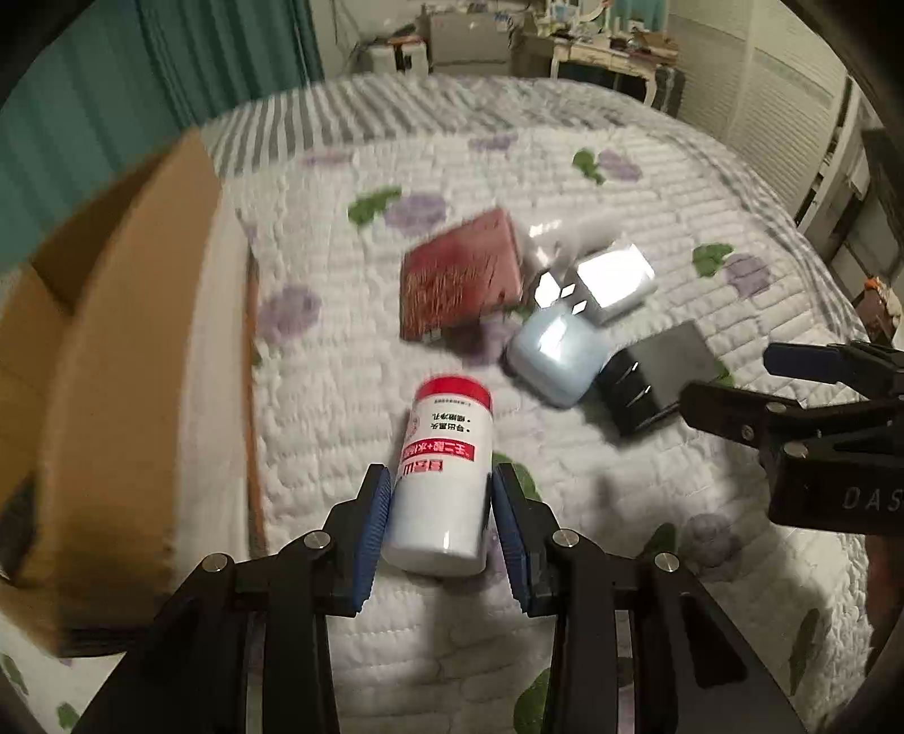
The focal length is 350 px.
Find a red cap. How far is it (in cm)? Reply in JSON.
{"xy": [456, 388], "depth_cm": 13.5}
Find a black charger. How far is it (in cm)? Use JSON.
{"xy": [659, 379], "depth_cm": 14.3}
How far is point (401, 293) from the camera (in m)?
0.196
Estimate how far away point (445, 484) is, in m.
0.106
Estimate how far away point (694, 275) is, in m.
0.191
